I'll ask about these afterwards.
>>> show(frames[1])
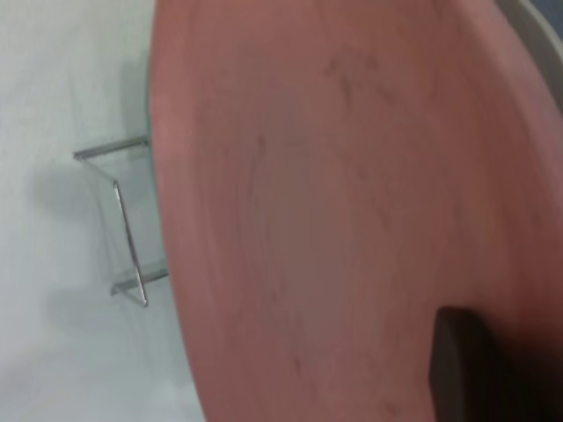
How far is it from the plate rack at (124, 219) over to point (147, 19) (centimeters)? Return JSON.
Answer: {"estimate_cm": 13.0}
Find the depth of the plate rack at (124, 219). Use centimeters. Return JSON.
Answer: {"estimate_cm": 34.7}
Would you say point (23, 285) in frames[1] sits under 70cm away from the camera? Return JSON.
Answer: {"estimate": true}
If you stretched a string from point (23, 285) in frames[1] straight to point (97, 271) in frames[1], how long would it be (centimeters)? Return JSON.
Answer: {"estimate_cm": 4.2}
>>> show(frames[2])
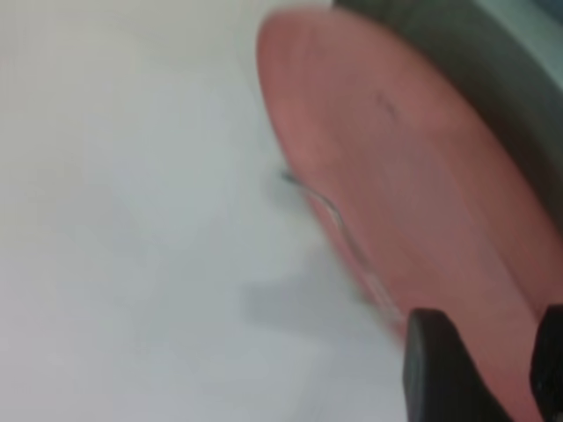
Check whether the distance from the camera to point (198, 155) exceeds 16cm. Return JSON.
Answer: {"estimate": true}
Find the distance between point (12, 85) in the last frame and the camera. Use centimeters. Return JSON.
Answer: {"estimate_cm": 32.2}
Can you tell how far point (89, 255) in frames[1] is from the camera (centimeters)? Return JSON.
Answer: {"estimate_cm": 33.9}
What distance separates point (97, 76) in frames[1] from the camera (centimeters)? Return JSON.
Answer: {"estimate_cm": 33.7}
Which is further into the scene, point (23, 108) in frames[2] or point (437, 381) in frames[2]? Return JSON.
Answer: {"estimate": "point (23, 108) in frames[2]"}
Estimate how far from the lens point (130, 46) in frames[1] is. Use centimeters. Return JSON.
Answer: {"estimate_cm": 34.5}
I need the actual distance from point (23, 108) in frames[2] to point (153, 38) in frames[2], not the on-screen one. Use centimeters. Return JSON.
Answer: {"estimate_cm": 8.9}
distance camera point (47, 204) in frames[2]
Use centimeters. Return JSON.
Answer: {"estimate_cm": 32.7}
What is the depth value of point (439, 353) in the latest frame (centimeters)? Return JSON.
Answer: {"estimate_cm": 10.2}
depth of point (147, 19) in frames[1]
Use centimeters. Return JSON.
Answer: {"estimate_cm": 34.9}
